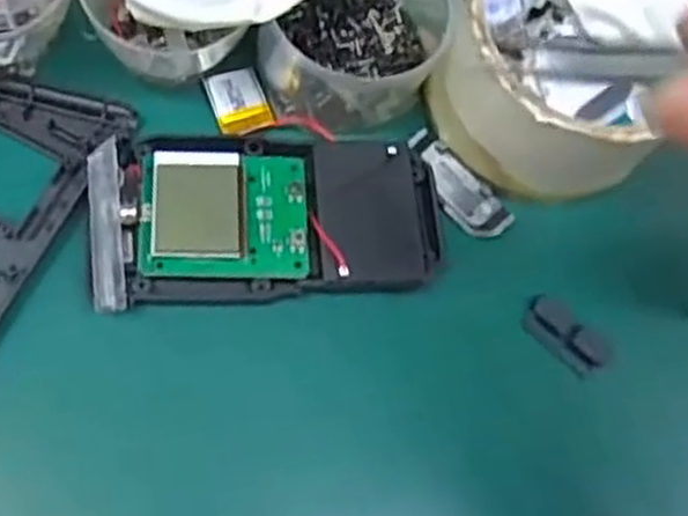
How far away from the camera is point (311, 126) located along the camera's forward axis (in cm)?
32.4

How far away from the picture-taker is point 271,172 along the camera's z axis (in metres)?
0.31

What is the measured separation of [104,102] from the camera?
0.31m

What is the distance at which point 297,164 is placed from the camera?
1.014 ft

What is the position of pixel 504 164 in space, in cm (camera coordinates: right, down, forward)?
(5.4, -3.3, 31.8)

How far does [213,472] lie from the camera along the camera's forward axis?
326mm

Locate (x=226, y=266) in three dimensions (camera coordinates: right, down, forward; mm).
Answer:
(-39, 2, 292)

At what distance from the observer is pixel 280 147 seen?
0.31 m

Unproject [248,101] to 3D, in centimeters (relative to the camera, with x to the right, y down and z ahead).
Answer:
(-3.5, -5.7, 32.0)

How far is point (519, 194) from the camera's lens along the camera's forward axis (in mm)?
321

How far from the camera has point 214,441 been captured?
1.074 feet

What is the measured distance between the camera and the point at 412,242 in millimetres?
307

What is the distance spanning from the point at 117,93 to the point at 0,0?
0.174ft
